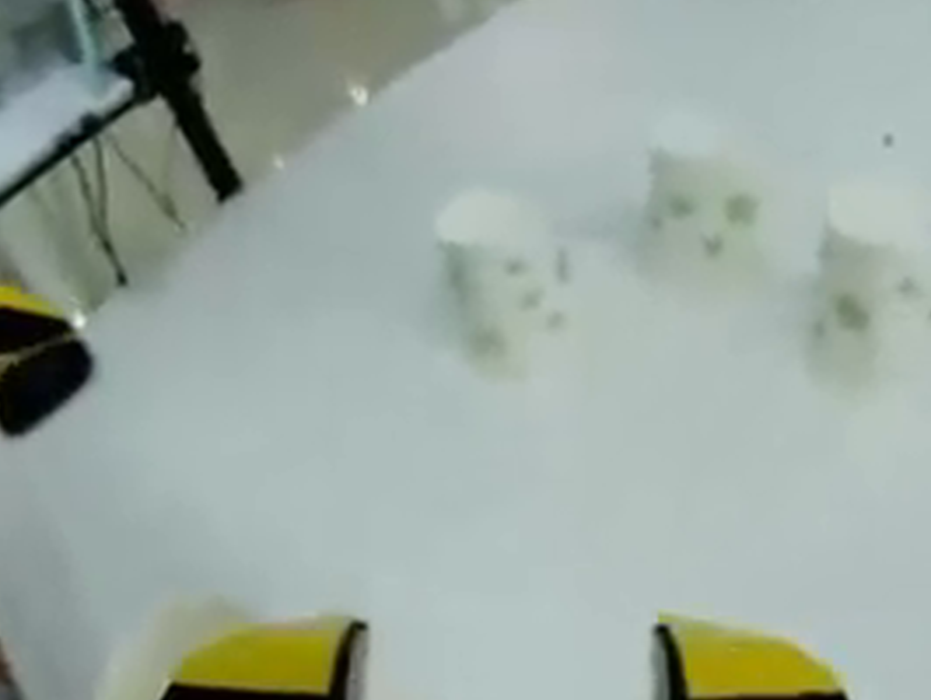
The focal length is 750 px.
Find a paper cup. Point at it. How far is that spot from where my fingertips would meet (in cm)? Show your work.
Where the fingertips would meet: at (562, 603), depth: about 12.8 cm
Paper cup: at (512, 295), depth: about 35.2 cm
Forward = object depth - fingertip depth = 35.2 - 12.8 = 22.4 cm
Right of the fingertips: about -0.6 cm
Down from the fingertips: about -5.7 cm
Straight-line distance = sqrt(forward^2 + right^2 + down^2) = sqrt(22.4^2 + (-0.6)^2 + (-5.7)^2) = 23.1 cm
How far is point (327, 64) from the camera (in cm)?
348.2
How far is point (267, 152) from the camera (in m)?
2.897
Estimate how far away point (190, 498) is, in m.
0.376
